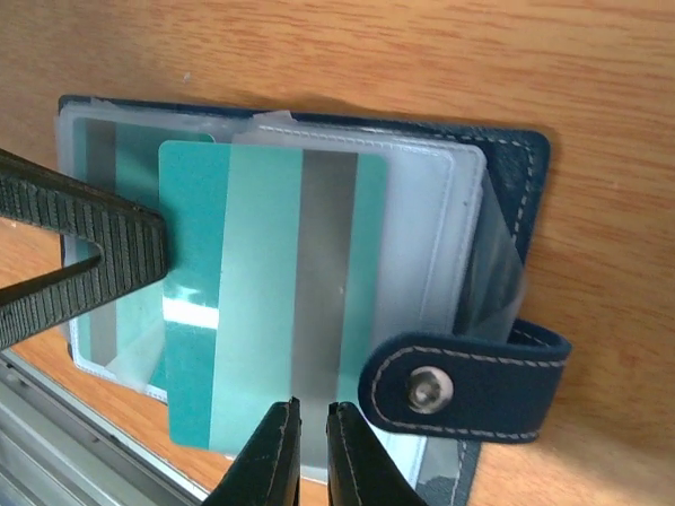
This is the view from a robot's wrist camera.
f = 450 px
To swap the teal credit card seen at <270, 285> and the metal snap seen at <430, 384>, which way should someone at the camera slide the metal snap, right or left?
left
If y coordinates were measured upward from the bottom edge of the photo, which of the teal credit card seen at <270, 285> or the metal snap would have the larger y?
the teal credit card
